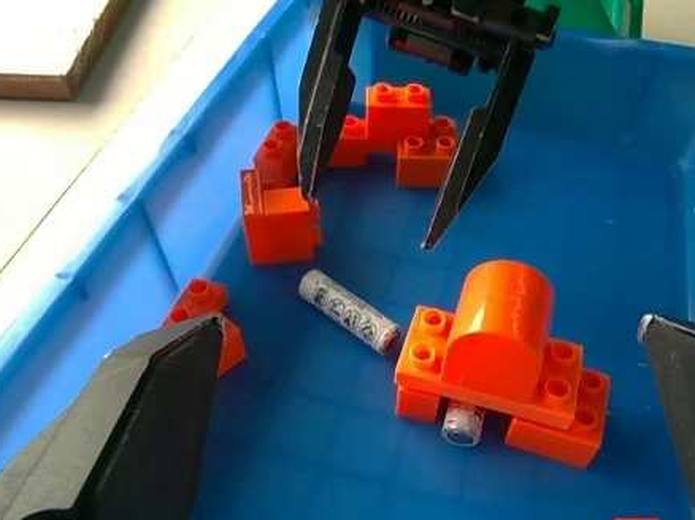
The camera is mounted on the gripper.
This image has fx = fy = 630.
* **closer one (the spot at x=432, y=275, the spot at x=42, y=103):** The spot at x=432, y=275
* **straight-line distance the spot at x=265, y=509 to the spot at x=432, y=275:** 120 mm
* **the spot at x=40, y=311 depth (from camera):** 186 mm
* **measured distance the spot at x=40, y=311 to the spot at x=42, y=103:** 216 mm
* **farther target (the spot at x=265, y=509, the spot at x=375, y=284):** The spot at x=375, y=284
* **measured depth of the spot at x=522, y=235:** 283 mm
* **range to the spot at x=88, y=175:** 319 mm
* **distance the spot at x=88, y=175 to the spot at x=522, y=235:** 213 mm
